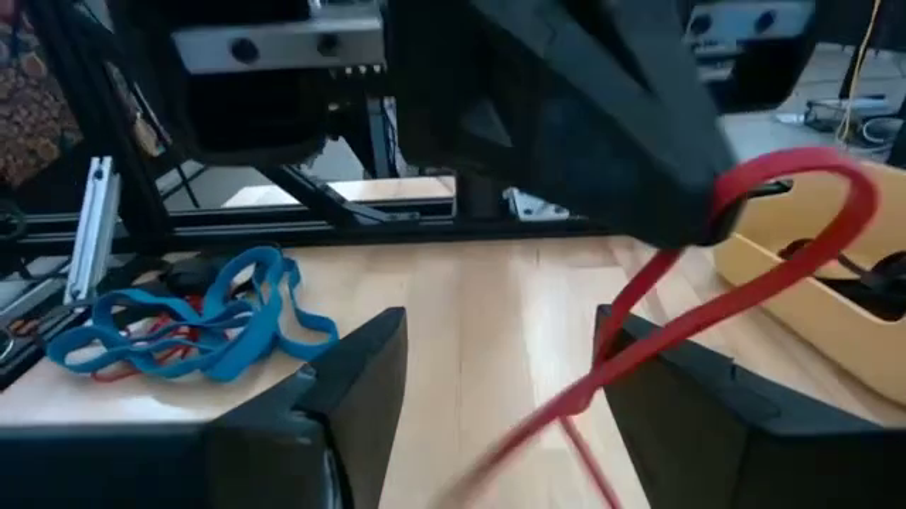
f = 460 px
Which way, left or right, should you tell someone standing in front of the camera and facing it to turn so the blue strip at [224, 355] is straight ahead?
A) right
B) left
A
If the camera turned toward the blue strip at [224, 355] and badly overshot, from which edge of the view would the blue strip at [224, 355] leave, left or right?
A) left
B) right
B
